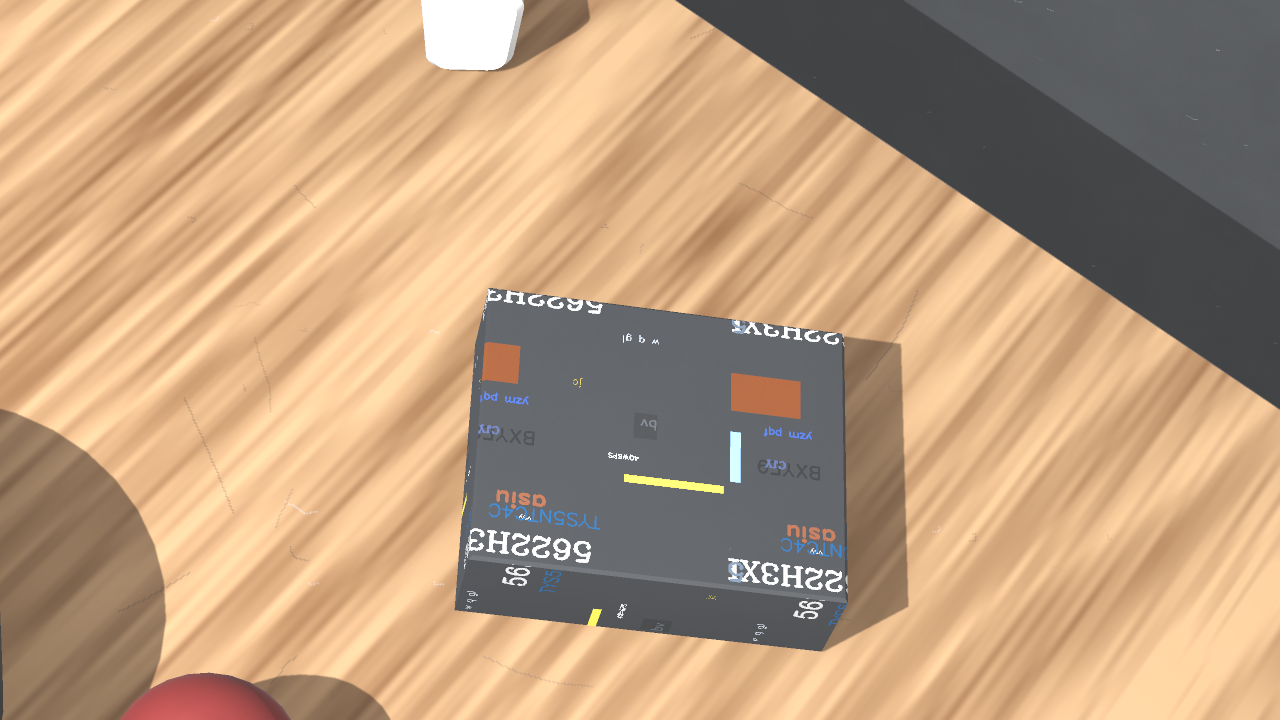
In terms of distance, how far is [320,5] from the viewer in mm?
708

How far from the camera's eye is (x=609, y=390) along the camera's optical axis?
2.056 ft

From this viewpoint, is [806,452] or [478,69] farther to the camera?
[478,69]

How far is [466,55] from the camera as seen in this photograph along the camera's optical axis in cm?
69.7

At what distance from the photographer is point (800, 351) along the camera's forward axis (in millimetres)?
643

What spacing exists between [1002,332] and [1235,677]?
108mm

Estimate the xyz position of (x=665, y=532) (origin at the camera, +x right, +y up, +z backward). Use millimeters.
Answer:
(6, -40, -609)

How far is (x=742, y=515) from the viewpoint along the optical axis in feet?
2.02

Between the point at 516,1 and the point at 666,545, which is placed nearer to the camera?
the point at 666,545

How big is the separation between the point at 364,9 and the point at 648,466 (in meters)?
0.17

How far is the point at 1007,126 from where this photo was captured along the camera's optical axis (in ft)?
3.85

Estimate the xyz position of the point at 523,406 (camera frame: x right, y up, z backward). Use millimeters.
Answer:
(-27, -11, -620)

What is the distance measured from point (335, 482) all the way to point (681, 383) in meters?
0.09

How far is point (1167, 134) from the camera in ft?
3.67

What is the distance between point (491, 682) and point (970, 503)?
0.437 feet

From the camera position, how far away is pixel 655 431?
623mm

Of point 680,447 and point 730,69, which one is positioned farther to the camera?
point 730,69

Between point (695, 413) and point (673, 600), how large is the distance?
47mm

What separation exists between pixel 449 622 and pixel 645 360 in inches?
3.08

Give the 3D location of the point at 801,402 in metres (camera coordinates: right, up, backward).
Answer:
(0.039, -0.010, -0.635)

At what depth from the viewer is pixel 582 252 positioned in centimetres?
68.0
